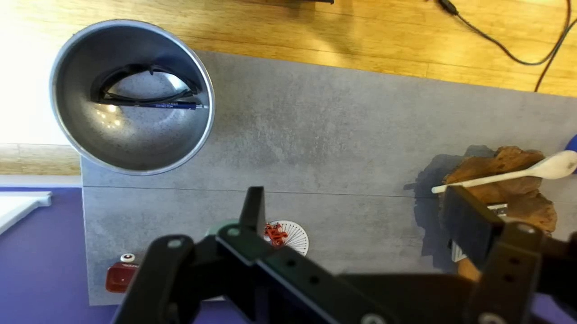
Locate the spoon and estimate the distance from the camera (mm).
column 496, row 179, 613 mm
